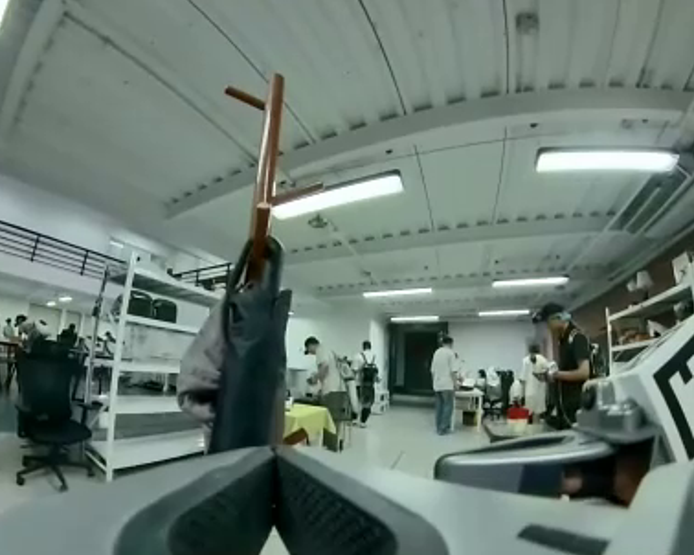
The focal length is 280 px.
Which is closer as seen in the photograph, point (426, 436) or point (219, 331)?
point (219, 331)

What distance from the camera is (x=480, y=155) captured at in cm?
228.4

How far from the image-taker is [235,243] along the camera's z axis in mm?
3786

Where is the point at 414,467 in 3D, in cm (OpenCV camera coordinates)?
(89.2, 216.5, 286.9)

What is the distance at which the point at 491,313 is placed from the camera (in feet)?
20.50

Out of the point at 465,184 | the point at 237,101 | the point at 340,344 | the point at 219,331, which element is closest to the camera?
the point at 219,331

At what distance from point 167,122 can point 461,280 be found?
502.8cm

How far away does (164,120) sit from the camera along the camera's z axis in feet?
5.39

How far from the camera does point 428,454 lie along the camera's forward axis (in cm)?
334.9

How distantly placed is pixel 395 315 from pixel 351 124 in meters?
4.85

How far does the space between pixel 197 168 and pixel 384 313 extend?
16.125ft

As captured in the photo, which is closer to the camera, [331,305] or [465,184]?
[465,184]

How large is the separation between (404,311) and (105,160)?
590.0 cm

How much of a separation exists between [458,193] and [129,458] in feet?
12.88

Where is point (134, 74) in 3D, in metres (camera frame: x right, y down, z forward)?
(-1.212, -1.355, 1.230)

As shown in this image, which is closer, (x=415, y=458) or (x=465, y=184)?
(x=465, y=184)

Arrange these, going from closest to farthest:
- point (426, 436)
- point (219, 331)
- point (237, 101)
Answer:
point (219, 331) → point (237, 101) → point (426, 436)

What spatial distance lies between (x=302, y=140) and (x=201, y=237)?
200.0 cm

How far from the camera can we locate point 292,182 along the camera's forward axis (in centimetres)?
228.8

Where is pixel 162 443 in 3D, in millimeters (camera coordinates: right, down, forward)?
(-1764, 1661, 2025)

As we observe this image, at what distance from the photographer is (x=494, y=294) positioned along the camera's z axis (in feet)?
19.91

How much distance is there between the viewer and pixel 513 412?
7.689 feet

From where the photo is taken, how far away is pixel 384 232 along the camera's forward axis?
11.969 feet
